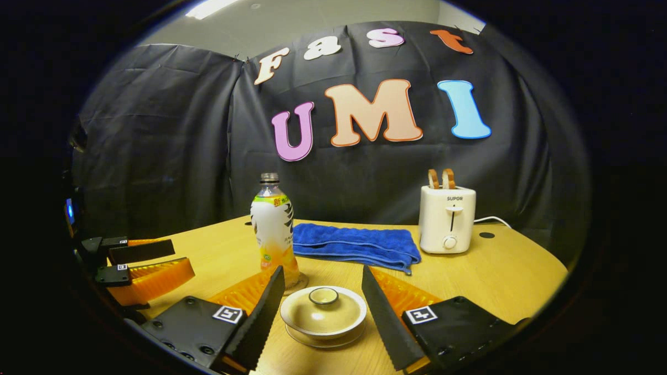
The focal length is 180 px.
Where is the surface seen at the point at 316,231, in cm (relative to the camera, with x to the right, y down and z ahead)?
(-4.4, 13.5, 46.2)

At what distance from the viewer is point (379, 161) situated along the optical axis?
731 millimetres

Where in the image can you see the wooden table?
(504, 271)

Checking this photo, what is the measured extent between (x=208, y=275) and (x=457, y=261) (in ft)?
1.775

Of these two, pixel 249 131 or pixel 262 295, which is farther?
pixel 249 131

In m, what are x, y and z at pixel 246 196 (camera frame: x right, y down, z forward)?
(-0.624, 0.070, 1.153)

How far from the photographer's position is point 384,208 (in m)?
0.731

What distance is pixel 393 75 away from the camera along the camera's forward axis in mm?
666

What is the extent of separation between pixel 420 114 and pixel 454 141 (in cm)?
19.6

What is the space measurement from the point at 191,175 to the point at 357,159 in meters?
1.193

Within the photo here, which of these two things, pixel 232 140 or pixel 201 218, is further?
pixel 232 140

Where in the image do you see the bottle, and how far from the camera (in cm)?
(272, 232), 22.8 cm

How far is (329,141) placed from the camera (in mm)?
840

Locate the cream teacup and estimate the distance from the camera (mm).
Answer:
[323, 321], 119 mm

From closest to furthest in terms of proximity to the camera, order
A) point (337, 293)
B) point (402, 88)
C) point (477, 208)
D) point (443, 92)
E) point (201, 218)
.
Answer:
point (337, 293) < point (477, 208) < point (443, 92) < point (402, 88) < point (201, 218)

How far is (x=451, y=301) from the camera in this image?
60 millimetres

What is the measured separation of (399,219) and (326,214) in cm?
35.1

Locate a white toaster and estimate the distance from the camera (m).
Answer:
(448, 218), 0.326 m

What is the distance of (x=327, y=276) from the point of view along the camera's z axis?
299mm

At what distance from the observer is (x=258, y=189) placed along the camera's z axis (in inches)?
42.54

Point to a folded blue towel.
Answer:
(355, 243)

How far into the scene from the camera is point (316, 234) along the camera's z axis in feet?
1.469
